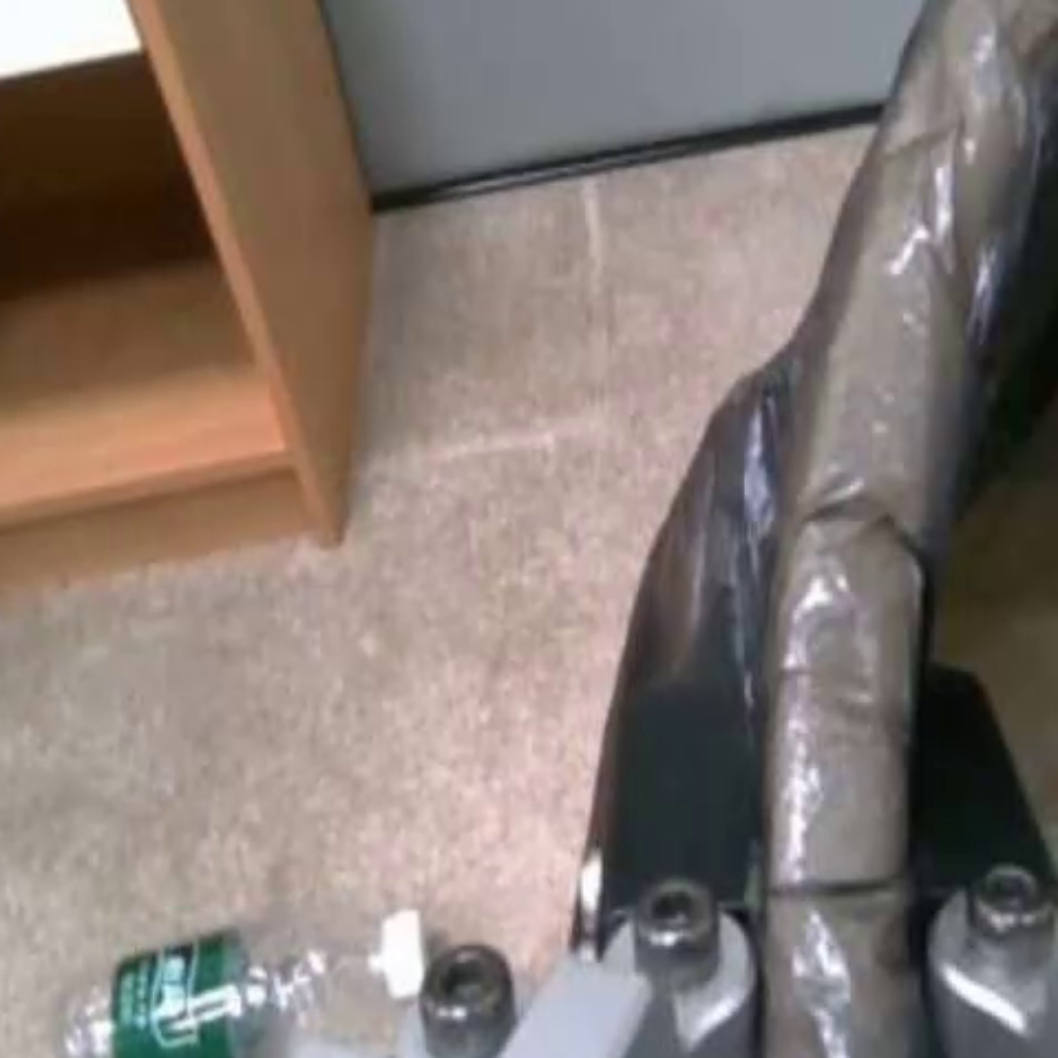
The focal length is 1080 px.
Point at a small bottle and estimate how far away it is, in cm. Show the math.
Pixel: (195, 1014)
Edge pixels: (68, 1057), (323, 986)
Size in the image = √((323 − 68)² + (1057 − 986)²) = 265 px
Real size ≈ 13.4 cm
Depth = focal length × real size ÷ size in the image = 1080 × 13.4 ÷ 265 = 54.6 cm
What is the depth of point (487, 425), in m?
0.826
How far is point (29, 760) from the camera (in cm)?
70.1
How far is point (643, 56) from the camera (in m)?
0.934
